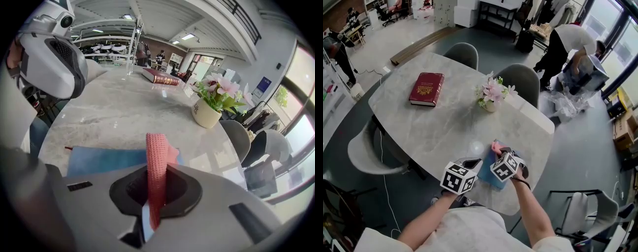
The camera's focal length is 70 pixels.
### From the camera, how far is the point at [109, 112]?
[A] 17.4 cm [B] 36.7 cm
A

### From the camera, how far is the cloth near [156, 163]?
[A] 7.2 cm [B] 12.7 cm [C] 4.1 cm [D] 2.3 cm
A

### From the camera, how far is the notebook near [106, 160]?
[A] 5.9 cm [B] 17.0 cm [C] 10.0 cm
C

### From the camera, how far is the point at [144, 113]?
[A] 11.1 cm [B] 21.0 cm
B

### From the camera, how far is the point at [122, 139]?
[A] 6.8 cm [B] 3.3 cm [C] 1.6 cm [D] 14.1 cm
D

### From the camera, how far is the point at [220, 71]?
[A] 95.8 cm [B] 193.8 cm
B

